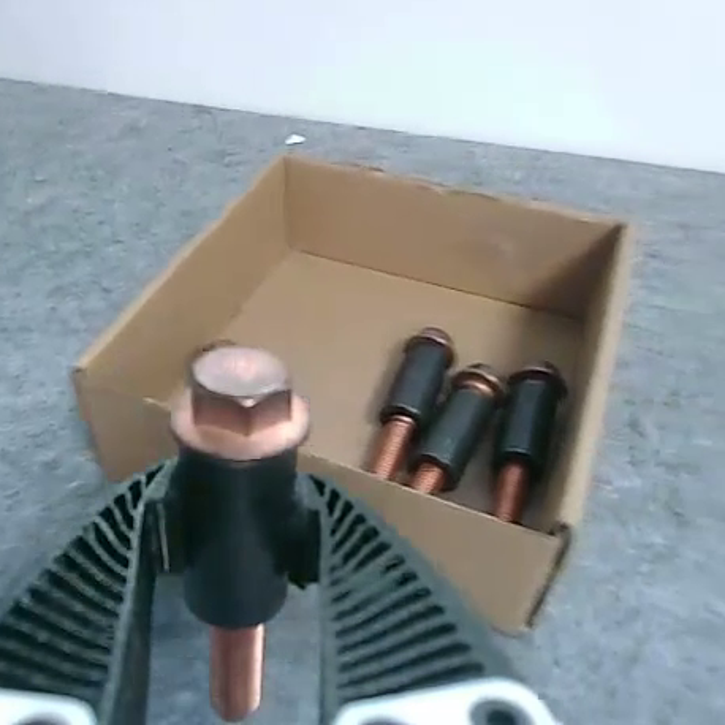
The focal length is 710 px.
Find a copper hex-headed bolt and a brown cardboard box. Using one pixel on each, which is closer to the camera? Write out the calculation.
Copper hex-headed bolt: pixel (412, 393), depth ≈ 25.3 cm
Brown cardboard box: pixel (331, 261), depth ≈ 33.9 cm
Comparison: 25.3 < 33.9
Closer to the camera: copper hex-headed bolt
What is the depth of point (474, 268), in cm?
30.9
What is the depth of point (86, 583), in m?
0.094
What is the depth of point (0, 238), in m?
0.366
